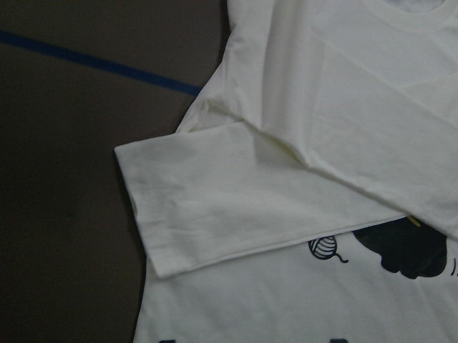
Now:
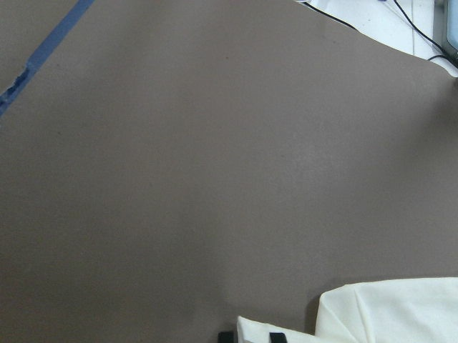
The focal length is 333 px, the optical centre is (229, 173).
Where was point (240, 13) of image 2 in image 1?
out of view
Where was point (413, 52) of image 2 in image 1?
out of view
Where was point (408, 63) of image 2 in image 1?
out of view
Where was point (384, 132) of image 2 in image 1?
out of view
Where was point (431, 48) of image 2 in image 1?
out of view
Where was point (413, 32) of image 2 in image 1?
out of view
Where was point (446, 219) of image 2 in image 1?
out of view
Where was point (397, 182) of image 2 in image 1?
out of view
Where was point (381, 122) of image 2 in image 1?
out of view
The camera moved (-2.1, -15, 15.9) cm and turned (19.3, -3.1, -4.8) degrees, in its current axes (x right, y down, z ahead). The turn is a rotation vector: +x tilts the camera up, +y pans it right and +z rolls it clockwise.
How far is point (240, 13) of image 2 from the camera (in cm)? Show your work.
In image 1: out of view, so can't triangulate
Depth by eye ≈ 31.4 cm
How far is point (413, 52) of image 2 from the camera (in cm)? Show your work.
In image 1: out of view, so can't triangulate
Depth by eye ≈ 56.8 cm
